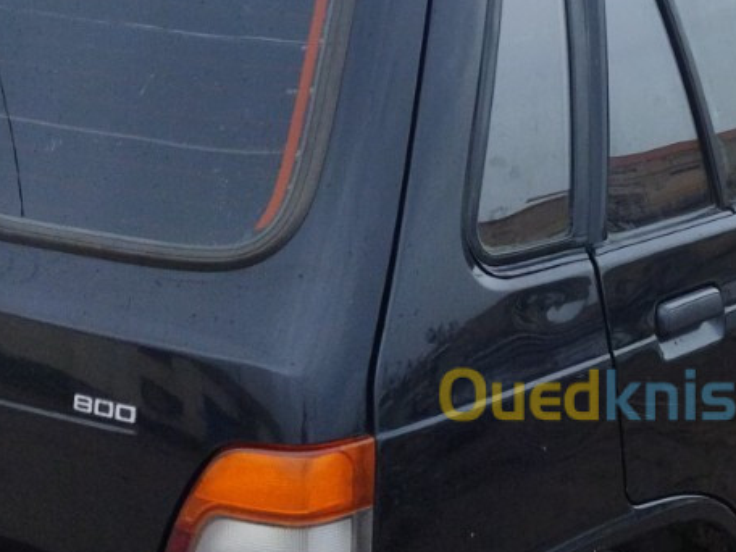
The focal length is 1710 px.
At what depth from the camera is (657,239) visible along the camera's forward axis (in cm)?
264

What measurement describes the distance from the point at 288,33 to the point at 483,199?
1.11ft

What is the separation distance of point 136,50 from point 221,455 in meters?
0.61

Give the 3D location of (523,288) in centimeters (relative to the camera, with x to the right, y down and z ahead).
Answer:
(22, 2, 241)

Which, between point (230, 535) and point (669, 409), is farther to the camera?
point (669, 409)

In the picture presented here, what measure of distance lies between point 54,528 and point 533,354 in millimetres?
688

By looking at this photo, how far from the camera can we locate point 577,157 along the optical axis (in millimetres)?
2528

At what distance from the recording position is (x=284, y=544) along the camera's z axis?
2.20 meters

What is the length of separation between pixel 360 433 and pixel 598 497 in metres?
0.53

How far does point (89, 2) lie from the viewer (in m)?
2.56

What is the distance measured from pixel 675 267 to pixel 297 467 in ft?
2.55

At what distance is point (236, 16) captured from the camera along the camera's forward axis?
242 cm

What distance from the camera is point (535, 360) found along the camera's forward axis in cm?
242

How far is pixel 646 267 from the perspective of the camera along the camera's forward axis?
261cm

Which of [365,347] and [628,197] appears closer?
[365,347]

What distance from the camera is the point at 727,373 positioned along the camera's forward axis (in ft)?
9.08

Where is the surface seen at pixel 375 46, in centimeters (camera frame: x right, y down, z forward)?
(1, -30, 231)

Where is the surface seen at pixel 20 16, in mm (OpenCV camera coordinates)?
(-486, -367, 2615)

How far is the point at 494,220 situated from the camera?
2.40 m

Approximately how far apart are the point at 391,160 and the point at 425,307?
196 mm
